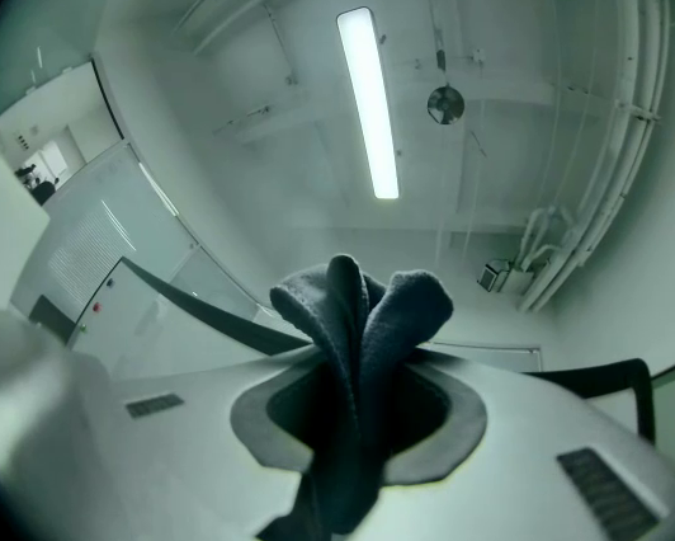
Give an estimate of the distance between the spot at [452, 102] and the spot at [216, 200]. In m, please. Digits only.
2.41
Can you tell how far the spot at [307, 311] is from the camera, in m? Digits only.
0.09
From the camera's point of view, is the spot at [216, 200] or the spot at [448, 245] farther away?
spot at [448, 245]
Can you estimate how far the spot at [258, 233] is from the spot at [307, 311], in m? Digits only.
2.80
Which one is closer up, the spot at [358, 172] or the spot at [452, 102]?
spot at [452, 102]
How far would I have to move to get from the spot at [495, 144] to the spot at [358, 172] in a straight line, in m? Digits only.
1.48
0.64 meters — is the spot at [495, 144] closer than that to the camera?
no
